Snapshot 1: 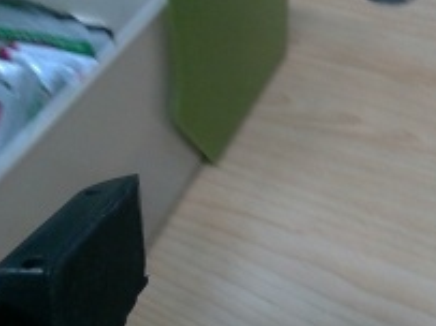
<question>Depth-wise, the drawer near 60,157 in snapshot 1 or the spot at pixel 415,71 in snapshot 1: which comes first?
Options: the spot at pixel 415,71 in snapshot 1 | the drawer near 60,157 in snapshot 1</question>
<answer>the drawer near 60,157 in snapshot 1</answer>
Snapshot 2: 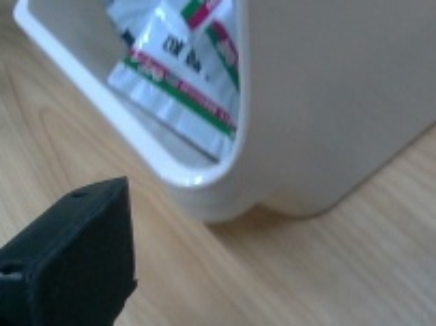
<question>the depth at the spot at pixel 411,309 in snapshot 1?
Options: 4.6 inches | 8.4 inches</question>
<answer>8.4 inches</answer>
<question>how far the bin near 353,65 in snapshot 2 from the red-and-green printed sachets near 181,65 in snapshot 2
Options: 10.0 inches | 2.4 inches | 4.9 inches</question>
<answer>2.4 inches</answer>
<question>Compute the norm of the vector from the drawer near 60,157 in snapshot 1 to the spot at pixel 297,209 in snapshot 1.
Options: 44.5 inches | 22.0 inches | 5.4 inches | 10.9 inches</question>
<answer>5.4 inches</answer>
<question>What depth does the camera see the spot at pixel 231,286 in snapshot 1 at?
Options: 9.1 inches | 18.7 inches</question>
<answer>9.1 inches</answer>
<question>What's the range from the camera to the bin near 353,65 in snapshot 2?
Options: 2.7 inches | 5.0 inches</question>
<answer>5.0 inches</answer>
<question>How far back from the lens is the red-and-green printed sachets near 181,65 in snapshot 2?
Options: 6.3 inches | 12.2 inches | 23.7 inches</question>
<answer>6.3 inches</answer>
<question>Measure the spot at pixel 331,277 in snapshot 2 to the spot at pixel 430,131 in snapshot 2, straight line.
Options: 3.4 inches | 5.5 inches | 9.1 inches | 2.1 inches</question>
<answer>3.4 inches</answer>
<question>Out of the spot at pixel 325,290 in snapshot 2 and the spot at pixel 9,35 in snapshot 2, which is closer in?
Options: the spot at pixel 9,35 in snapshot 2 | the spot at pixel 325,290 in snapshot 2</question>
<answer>the spot at pixel 325,290 in snapshot 2</answer>
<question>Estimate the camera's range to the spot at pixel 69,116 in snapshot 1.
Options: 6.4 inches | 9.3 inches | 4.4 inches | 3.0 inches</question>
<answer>6.4 inches</answer>
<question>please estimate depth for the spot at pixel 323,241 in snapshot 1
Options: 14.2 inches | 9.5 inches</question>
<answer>9.5 inches</answer>
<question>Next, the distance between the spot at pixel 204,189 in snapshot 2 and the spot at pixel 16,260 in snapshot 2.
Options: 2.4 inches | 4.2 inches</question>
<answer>2.4 inches</answer>
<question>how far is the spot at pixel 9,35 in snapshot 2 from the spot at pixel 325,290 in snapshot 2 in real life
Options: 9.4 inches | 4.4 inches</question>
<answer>9.4 inches</answer>
